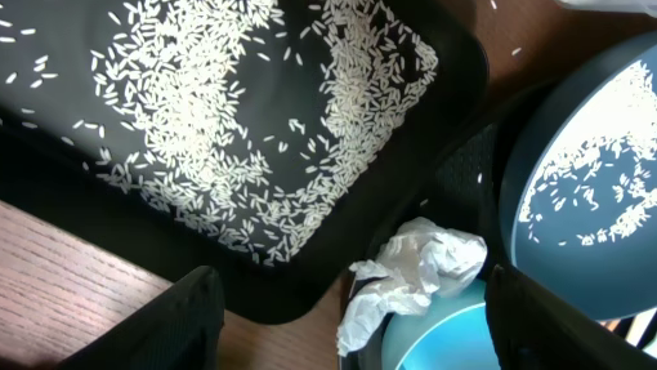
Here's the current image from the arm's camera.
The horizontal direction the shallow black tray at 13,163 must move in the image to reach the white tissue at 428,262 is right.
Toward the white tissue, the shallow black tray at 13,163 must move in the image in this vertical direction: down.
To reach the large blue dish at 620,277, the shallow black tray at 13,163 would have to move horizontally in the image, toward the right.
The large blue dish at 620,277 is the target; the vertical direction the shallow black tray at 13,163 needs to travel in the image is down.
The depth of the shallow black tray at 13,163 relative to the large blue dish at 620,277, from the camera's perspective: closer.
